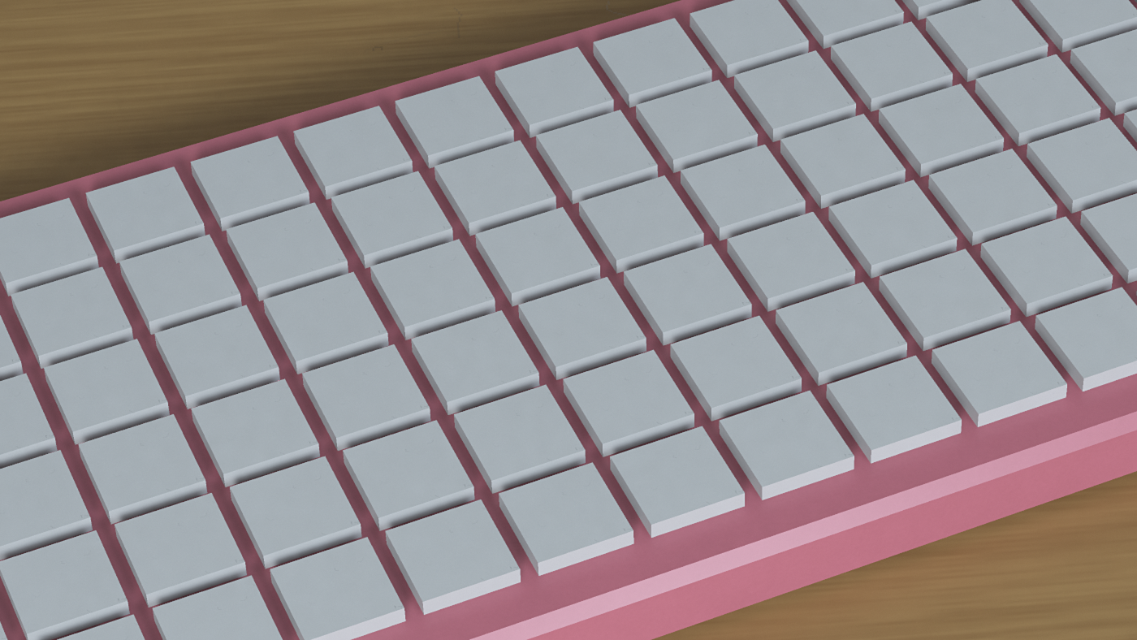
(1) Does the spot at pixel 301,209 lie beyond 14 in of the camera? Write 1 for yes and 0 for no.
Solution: 1
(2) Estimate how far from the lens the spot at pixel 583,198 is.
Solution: 23.5 in
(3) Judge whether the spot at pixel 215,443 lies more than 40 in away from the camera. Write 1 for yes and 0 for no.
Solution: 0
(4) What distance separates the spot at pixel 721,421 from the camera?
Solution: 21.8 in
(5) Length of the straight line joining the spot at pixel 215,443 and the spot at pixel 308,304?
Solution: 1.3 in
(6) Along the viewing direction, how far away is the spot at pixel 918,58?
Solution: 24.3 in
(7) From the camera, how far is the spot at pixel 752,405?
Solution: 22.1 in
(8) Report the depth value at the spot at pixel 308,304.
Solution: 22.7 in
